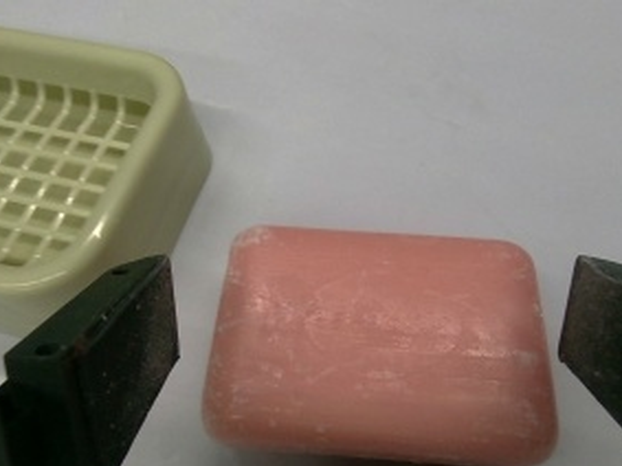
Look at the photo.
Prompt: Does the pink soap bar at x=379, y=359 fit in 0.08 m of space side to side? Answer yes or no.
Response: Yes.

